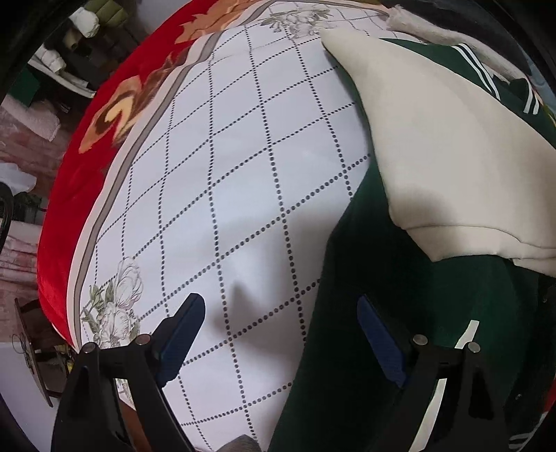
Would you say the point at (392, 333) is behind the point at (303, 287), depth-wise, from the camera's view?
Nope
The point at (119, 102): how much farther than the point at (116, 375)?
208 millimeters
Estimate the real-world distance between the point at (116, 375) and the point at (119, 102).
433 millimeters
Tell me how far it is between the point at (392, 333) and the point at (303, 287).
83 millimeters
